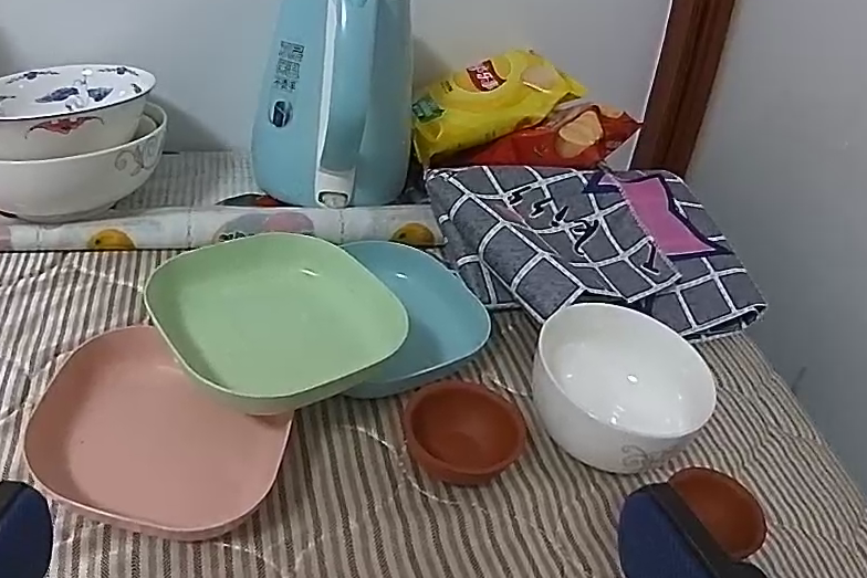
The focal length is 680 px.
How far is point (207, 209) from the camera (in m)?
0.551
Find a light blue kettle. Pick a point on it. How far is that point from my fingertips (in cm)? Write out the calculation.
Where the fingertips would meet: at (336, 470), depth ≈ 13.1 cm
Light blue kettle: at (333, 112), depth ≈ 48.7 cm
Forward = object depth − fingertip depth = 48.7 − 13.1 = 35.6 cm
Right of the fingertips ≈ -0.3 cm
Down from the fingertips ≈ -16.8 cm
Distance = √(forward² + right² + down²) = √(35.6² + (-0.3)² + (-16.8)²) = 39.4 cm
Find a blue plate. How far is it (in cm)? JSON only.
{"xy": [449, 326], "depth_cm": 47.6}
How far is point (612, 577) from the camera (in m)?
0.330
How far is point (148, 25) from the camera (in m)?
0.617
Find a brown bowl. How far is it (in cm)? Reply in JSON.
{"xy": [461, 431], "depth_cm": 39.9}
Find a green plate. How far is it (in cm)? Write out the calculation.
Pixel: (271, 321)
Edges: (174, 352), (381, 283)
Apparent span = √((381 − 174)² + (352 − 283)²) = 218 px
True span ≈ 13.5 cm
Depth = focal length × true span / apparent span = 680 × 13.5 / 218 = 42.1 cm
